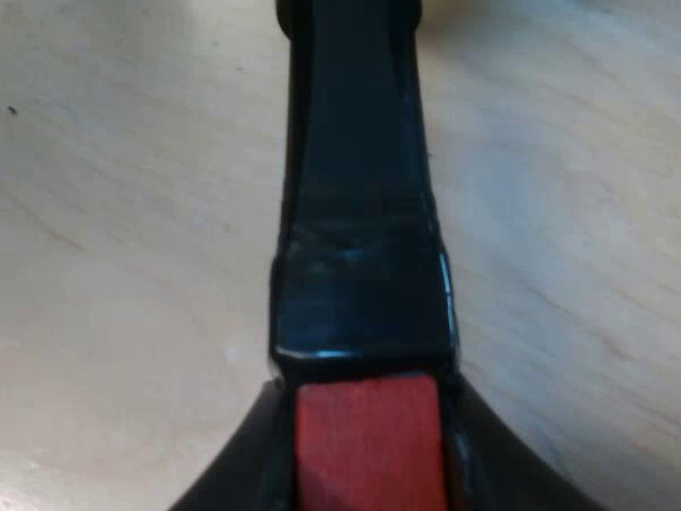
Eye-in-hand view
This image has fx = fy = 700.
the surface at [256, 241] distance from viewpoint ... 0.199 meters.
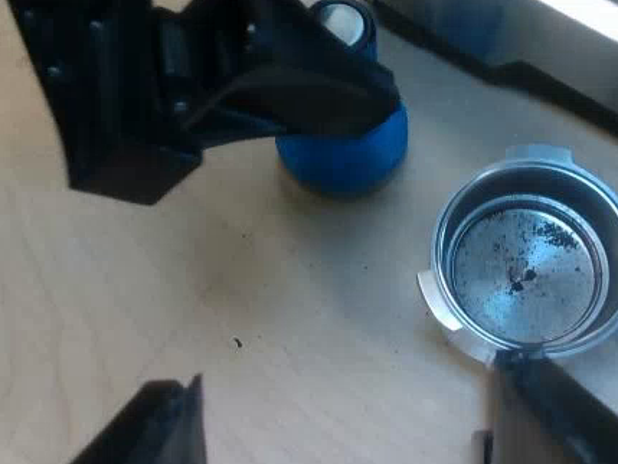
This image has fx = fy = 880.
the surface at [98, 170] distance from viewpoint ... 0.178 meters.
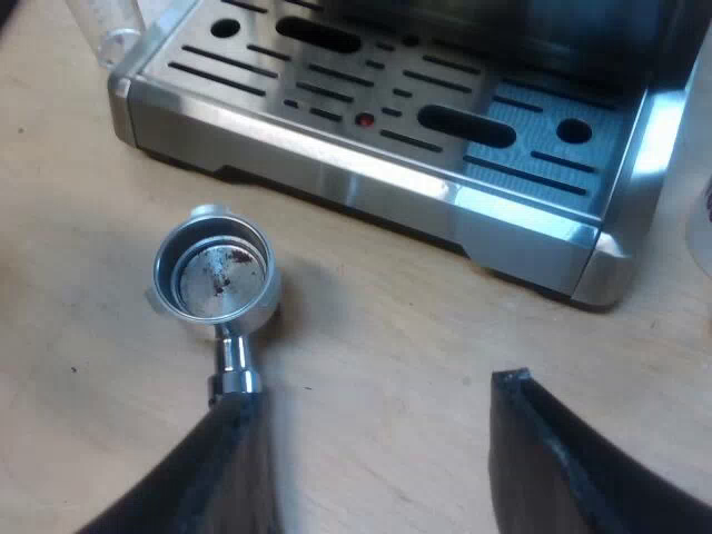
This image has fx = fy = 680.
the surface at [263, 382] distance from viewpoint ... 0.368 meters.
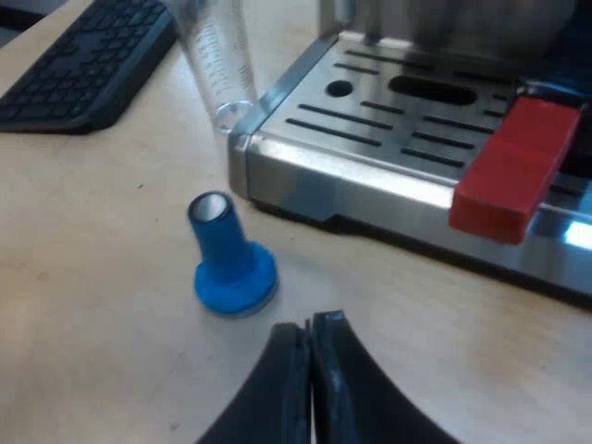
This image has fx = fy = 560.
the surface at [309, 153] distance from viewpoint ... 0.334 meters.
